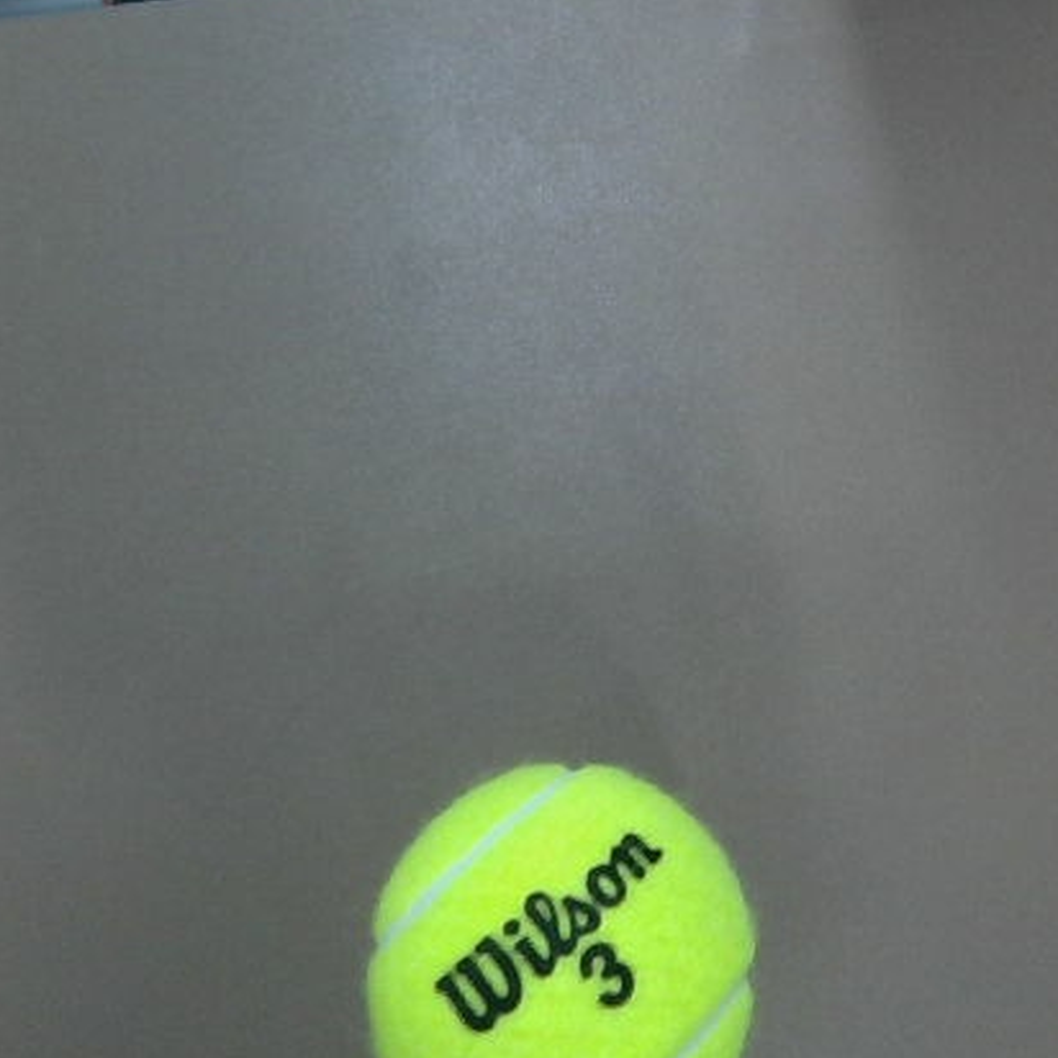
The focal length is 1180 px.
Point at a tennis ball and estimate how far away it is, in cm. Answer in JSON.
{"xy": [563, 930], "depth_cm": 19.0}
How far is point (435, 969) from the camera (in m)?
0.192
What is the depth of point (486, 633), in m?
0.261
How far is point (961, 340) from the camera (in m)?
0.286
